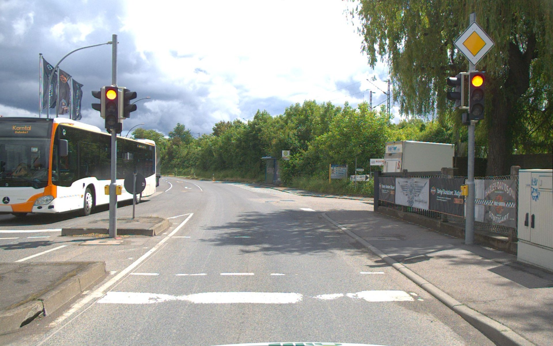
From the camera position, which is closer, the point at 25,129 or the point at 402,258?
the point at 402,258

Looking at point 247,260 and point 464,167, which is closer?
point 247,260

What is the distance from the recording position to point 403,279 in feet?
21.6

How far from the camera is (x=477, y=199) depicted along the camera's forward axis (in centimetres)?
945

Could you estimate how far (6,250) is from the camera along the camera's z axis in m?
8.70

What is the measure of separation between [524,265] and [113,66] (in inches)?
341

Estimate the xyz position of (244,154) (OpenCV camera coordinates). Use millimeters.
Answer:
(-5038, -2023, 63216)

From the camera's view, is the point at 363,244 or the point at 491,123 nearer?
the point at 363,244

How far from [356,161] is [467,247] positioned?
2505 cm

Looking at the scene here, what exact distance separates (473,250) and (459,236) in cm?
193

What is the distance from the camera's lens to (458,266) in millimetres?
7075

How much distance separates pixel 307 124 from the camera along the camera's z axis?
156 feet

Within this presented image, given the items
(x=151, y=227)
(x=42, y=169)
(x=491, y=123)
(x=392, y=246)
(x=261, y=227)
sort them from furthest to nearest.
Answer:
(x=491, y=123)
(x=42, y=169)
(x=261, y=227)
(x=151, y=227)
(x=392, y=246)

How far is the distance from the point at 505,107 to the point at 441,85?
279 cm

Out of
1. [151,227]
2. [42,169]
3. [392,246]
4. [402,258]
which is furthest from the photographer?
[42,169]

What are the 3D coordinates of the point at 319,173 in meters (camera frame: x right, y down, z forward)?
(3.40, 0.25, 41.50)

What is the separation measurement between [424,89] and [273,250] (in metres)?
12.5

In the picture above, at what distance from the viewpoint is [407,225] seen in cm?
1225

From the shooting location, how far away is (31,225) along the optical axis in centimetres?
1297

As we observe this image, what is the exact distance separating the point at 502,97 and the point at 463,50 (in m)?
11.3

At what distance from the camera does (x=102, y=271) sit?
6.56 meters

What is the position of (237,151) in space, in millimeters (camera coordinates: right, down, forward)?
(-6656, -2785, 71297)

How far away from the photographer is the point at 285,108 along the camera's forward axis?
52.3 meters
